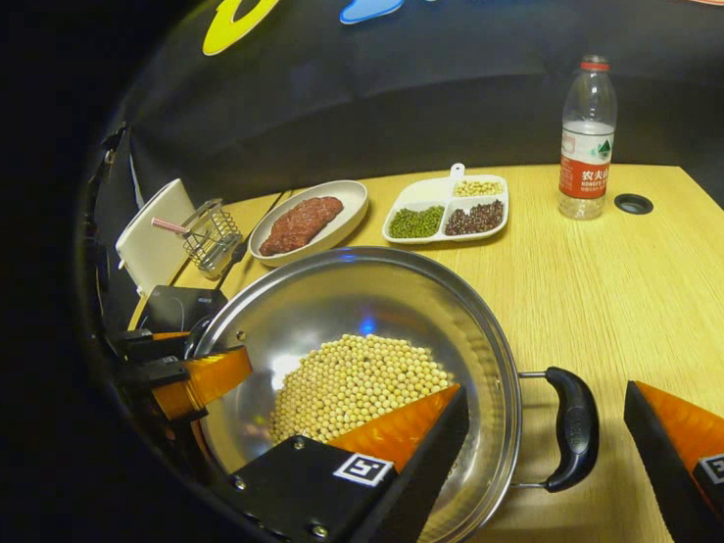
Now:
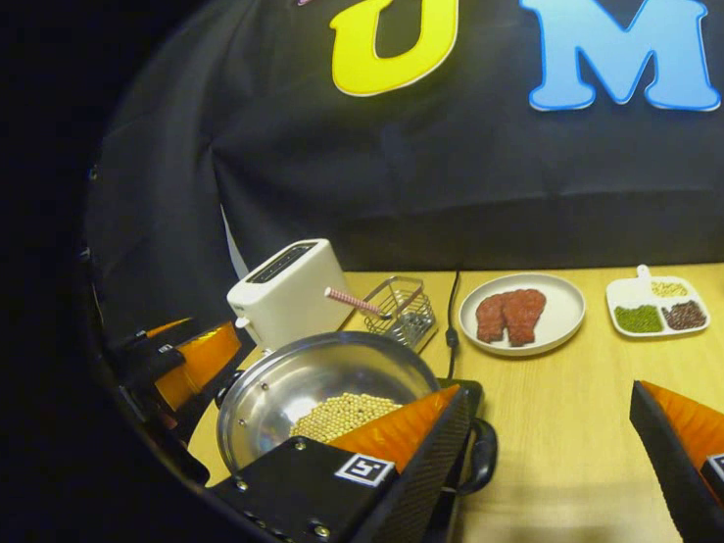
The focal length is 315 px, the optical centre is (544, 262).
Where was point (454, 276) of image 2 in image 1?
[280, 195]
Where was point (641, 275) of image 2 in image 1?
[452, 175]
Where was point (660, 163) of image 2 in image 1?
[474, 48]
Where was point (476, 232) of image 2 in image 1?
[298, 149]
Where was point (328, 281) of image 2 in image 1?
[178, 216]
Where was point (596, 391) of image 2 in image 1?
hidden
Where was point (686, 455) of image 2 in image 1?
on the gripper
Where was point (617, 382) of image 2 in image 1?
hidden
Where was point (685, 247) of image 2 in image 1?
[517, 146]
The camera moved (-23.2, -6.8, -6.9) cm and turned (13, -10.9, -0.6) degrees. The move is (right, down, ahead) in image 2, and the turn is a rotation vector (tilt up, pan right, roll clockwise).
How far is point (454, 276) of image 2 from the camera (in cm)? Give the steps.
Match in image 1: (280, 195)
Lens distortion: too large to triangulate
Depth by eye ≈ 64.5 cm
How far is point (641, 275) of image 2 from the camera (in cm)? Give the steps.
Match in image 1: (452, 175)
Lens distortion: too large to triangulate
Depth by eye ≈ 57.2 cm
